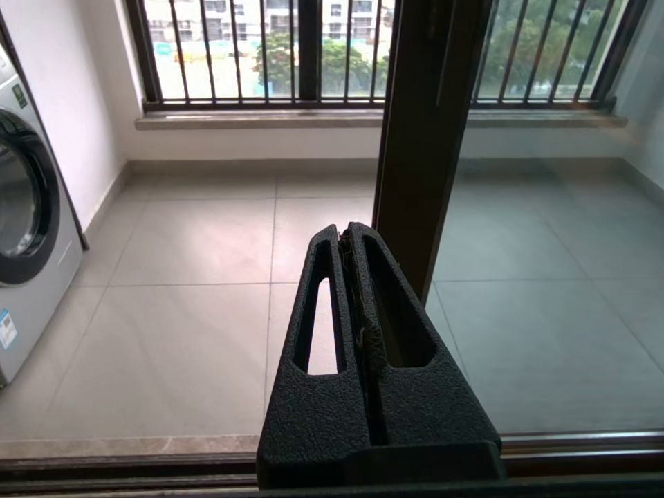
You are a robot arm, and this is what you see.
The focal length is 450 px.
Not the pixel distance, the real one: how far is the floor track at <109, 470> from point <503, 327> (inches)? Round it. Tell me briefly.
As the crow flies, the floor track at <109, 470> to point <503, 327> is 51in.
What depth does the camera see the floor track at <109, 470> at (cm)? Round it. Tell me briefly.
From the viewpoint of this photo, the floor track at <109, 470> is 107cm away.
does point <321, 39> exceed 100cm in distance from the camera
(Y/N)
Y
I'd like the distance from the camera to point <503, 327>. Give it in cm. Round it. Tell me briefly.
The distance from the camera to point <503, 327> is 160cm.
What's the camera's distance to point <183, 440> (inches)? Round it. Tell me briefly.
Point <183, 440> is at a depth of 46in.
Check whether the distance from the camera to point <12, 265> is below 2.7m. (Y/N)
Y
